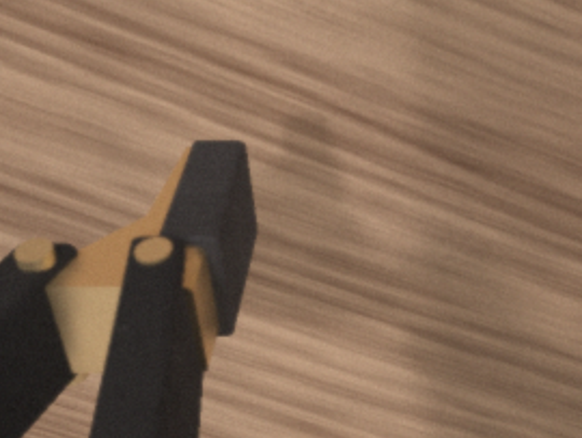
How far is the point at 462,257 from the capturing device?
0.707ft

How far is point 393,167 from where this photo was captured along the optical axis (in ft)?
0.66

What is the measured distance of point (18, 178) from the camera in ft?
0.72

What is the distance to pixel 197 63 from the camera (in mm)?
192

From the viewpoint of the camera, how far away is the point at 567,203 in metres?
0.20

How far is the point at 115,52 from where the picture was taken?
19.3 centimetres

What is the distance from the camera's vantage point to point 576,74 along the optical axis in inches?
7.02

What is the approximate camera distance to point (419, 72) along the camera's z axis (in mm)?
184

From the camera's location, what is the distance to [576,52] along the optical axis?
175 mm
